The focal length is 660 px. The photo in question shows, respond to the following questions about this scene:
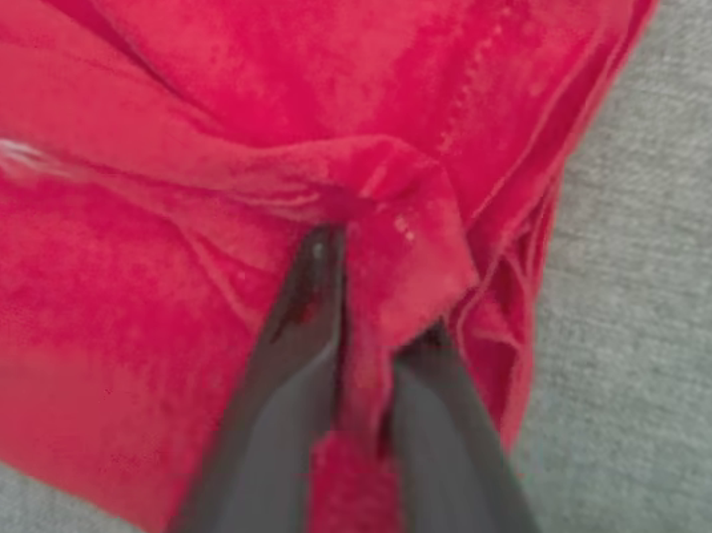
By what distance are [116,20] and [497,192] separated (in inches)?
2.60

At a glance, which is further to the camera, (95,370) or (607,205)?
(95,370)

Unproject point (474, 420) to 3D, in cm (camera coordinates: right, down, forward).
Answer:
(1.3, 1.6, 7.4)

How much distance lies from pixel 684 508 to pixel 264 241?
0.072 metres

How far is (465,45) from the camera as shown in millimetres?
92

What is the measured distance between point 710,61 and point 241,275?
0.075 m

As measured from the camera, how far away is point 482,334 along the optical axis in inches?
3.78

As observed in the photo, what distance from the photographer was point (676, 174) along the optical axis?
0.300ft

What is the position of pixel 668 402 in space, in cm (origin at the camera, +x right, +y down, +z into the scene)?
(4.4, 1.9, 9.6)

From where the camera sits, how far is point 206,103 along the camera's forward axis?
3.92 inches

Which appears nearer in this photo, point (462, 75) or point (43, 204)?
point (462, 75)

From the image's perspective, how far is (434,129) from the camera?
9.4 centimetres

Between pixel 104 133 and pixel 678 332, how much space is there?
9.0cm

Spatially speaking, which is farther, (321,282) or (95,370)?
(95,370)

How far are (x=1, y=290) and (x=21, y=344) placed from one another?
0.010m

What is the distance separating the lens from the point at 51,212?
11.3cm

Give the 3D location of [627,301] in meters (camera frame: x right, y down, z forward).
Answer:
(0.038, 0.005, 0.095)

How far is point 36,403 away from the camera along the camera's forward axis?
0.388 ft

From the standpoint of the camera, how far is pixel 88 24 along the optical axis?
104 mm

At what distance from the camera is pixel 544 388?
10.0 centimetres

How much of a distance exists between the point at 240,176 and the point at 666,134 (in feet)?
0.199
